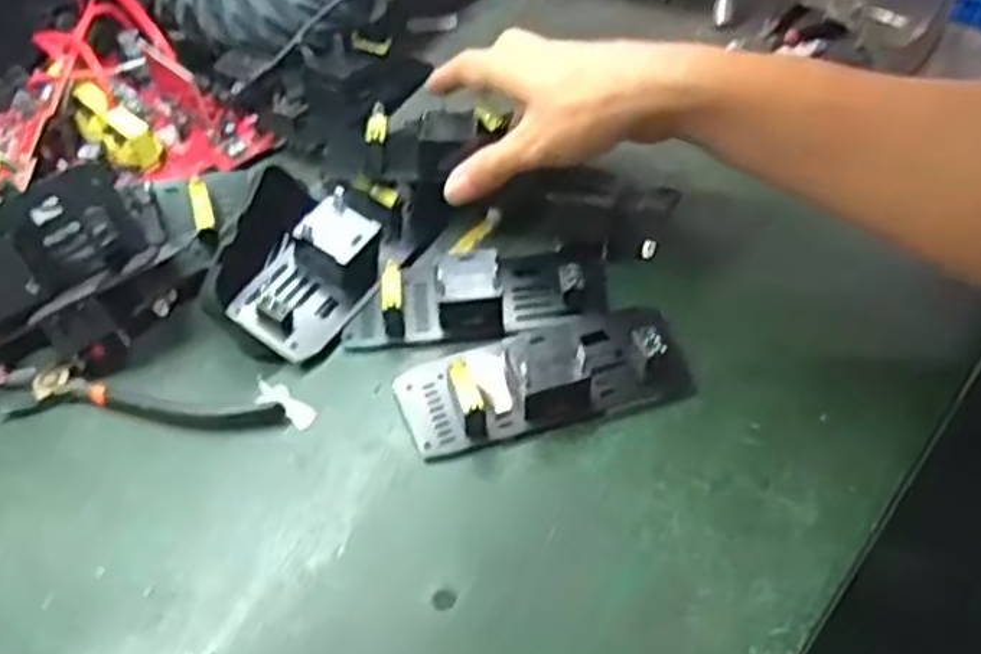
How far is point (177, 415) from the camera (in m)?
0.445
